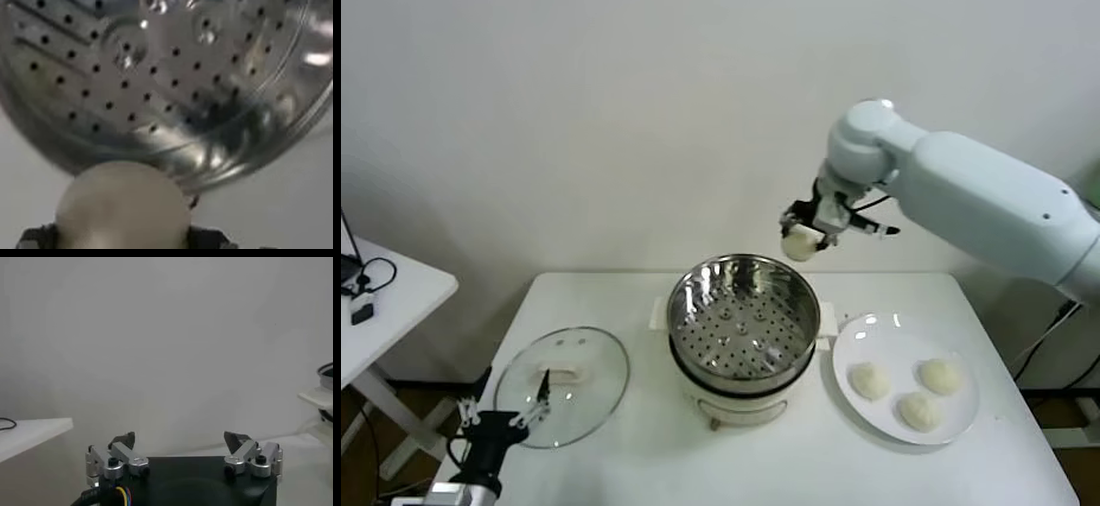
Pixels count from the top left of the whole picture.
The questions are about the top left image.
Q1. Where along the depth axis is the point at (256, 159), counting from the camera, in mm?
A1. 366

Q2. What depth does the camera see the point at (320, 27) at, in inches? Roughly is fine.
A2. 16

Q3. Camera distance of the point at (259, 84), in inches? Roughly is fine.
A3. 17

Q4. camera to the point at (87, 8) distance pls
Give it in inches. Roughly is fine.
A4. 14

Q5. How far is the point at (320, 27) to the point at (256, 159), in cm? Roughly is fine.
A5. 13

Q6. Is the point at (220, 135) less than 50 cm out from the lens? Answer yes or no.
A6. Yes

